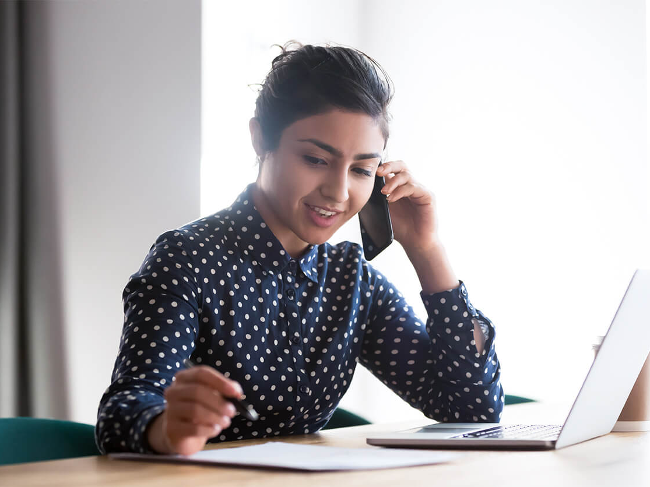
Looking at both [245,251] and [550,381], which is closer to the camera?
[245,251]

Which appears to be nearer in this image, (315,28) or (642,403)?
(642,403)

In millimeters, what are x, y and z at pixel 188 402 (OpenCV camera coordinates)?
(-139, 163, 716)

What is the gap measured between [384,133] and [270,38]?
1617 millimetres

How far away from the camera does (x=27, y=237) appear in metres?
2.83

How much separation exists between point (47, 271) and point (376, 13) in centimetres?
183

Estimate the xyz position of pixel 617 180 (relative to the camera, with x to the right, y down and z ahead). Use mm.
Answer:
(1018, -220, 2433)

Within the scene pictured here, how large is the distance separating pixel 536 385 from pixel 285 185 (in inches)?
68.3

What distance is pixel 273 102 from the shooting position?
134 cm

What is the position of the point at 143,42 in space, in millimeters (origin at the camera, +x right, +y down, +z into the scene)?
(-670, -740, 2582)

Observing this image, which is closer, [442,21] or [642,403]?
[642,403]

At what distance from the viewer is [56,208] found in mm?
2767

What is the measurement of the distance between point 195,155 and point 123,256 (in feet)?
1.59

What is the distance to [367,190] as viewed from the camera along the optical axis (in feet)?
4.45

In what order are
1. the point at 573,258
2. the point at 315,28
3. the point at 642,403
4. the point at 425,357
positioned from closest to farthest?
the point at 642,403 < the point at 425,357 < the point at 573,258 < the point at 315,28

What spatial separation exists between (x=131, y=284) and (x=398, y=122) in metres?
2.23

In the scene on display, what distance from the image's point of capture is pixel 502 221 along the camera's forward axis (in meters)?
2.78

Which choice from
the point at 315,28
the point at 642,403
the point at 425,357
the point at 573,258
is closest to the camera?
the point at 642,403

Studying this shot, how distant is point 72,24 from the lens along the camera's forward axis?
2747 millimetres

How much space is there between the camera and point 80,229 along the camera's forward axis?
8.88 ft

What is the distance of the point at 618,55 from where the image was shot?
2435 millimetres

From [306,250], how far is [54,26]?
6.40ft

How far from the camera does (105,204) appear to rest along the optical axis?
266 cm
